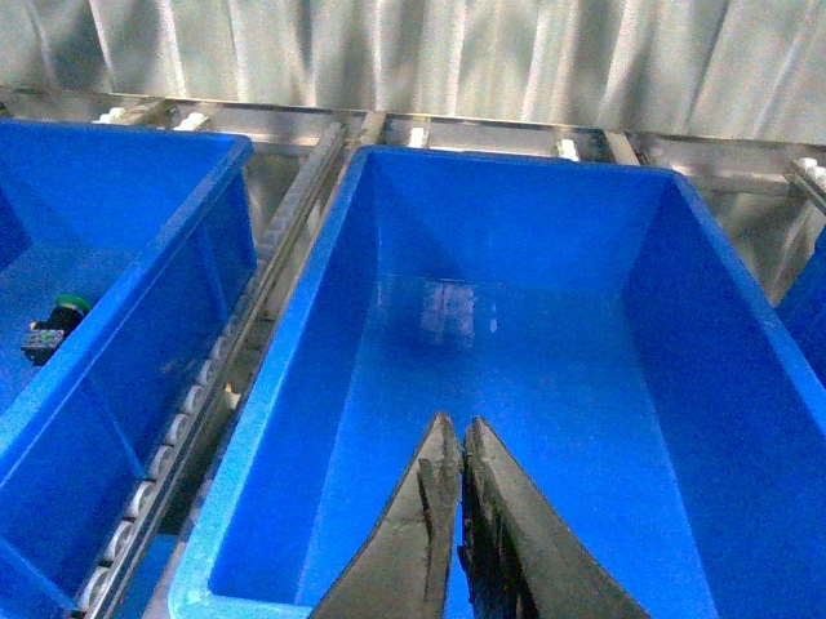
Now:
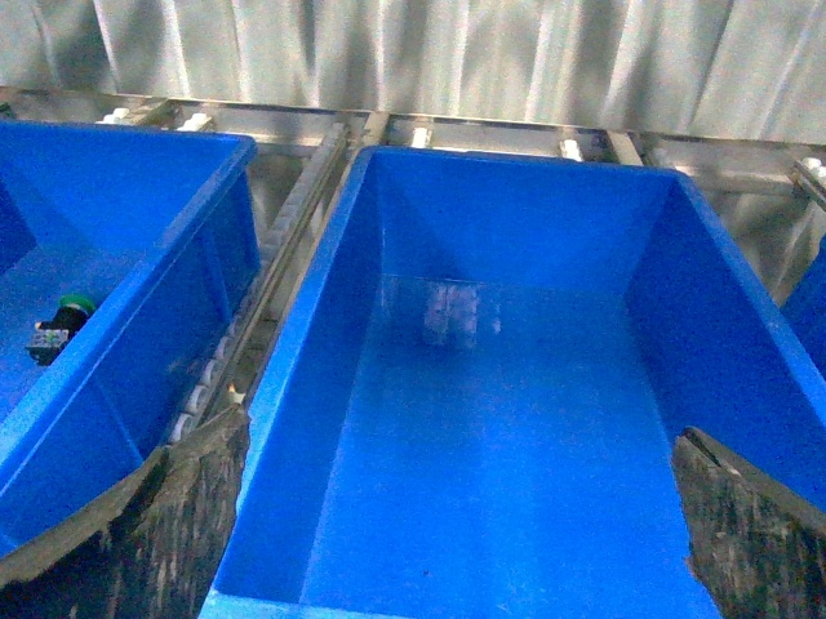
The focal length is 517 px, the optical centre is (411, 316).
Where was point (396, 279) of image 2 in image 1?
[393, 278]
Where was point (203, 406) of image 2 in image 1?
[199, 406]
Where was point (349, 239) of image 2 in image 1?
[345, 238]
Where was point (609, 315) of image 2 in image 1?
[606, 314]
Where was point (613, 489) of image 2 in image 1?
[609, 488]
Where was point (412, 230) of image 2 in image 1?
[408, 229]
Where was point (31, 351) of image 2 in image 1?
[26, 351]
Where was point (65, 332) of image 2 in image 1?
[60, 332]
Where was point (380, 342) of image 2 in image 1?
[376, 342]
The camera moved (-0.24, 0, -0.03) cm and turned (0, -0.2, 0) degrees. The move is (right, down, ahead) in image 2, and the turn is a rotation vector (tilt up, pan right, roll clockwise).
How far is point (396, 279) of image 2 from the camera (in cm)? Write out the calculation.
Match in image 1: (393, 278)
Lens distortion: small
With the camera's turn undone = (393, 278) rotated by (0, 0.2, 0) degrees = (395, 278)
Disparity in x = 395 − 396 = -1 px, too small to triangulate
Estimated depth ≈ 69.5 cm
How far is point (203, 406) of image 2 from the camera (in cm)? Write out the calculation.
Match in image 1: (199, 406)
Lens distortion: small
With the camera's turn undone = (199, 406) rotated by (0, 0.2, 0) degrees = (201, 406)
Disparity in x = 201 − 203 = -2 px, too small to triangulate
Estimated depth ≈ 46.7 cm
